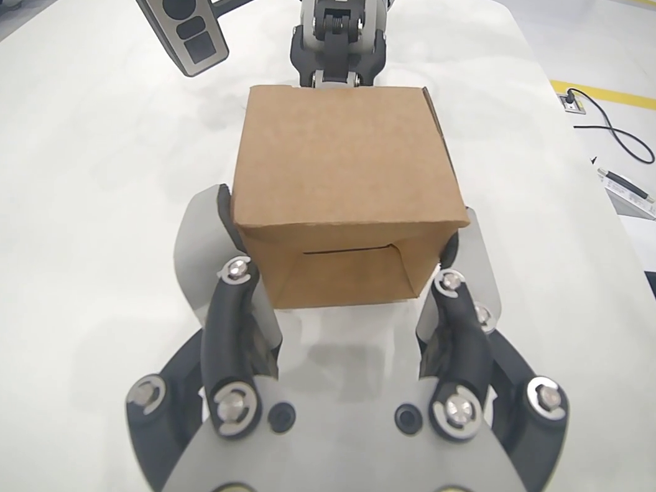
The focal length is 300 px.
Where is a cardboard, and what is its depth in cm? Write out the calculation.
Position in the image: (347, 204)
Endpoints: (232, 198), (459, 190)
Size in pixels = √((459 − 232)² + (198 − 190)²) = 227 px
Real size ≈ 7.8 cm
Distance from the camera = focal length × real size ÷ size in pixels = 300 × 7.8 ÷ 227 = 10.3 cm
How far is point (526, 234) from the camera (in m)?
0.205
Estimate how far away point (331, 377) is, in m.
0.143
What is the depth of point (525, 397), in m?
0.068
